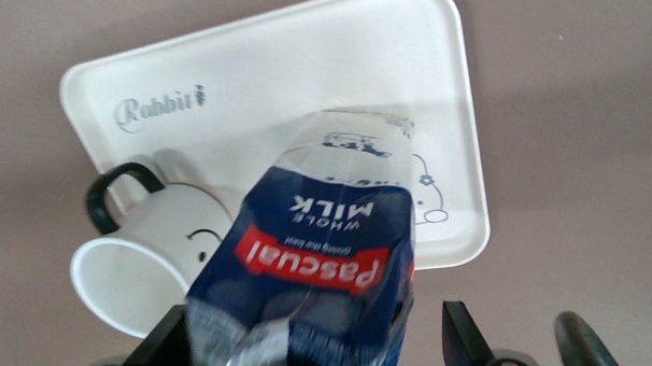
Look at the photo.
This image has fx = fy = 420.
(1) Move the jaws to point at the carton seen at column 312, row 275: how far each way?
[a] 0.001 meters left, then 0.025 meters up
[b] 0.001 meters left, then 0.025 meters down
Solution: a
